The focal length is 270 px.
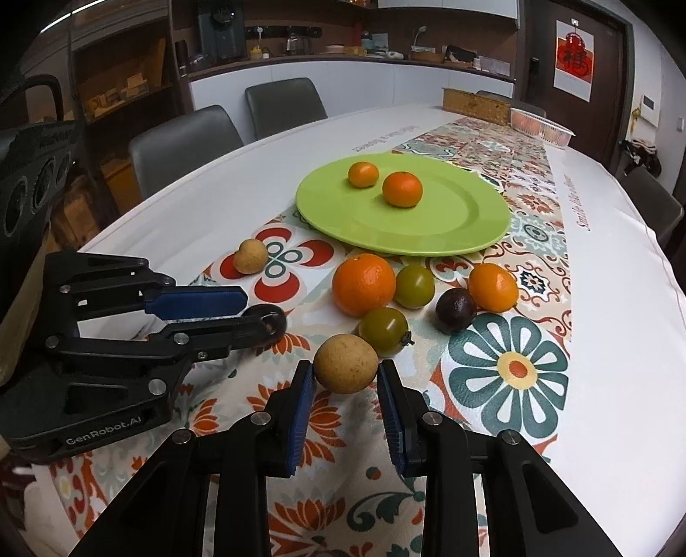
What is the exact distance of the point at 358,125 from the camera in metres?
0.573

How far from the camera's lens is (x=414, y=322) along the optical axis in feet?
0.540

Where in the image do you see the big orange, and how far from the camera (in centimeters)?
[364,283], 14.9 centimeters

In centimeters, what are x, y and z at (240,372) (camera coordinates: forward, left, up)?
(14.4, 6.1, -5.5)

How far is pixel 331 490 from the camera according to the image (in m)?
0.097

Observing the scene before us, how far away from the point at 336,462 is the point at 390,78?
2125mm

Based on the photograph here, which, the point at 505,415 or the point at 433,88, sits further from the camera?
the point at 433,88

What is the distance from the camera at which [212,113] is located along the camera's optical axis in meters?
0.703

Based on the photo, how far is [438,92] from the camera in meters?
1.502

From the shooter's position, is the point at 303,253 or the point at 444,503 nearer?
the point at 444,503

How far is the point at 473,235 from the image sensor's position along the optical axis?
0.202 meters

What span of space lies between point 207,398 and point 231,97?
1103mm

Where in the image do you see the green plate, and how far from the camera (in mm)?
(468, 221), 232 mm

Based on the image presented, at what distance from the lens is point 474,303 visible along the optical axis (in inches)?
5.92

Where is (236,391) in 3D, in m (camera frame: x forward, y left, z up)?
(0.135, 0.061, -0.064)

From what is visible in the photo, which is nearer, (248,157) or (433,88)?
(248,157)

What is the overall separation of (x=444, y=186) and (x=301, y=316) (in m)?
0.233

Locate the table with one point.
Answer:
(625,325)

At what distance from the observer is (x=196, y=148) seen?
2.299 ft

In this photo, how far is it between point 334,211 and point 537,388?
21.6 centimetres
